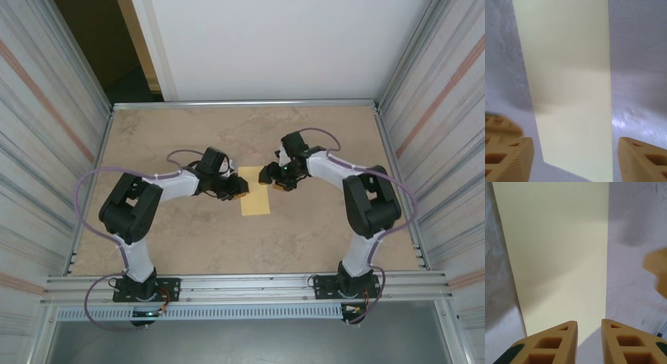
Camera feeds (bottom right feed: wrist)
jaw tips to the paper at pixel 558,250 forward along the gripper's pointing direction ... 3.8cm
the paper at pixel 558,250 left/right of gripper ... Left
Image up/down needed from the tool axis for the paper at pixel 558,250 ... Up
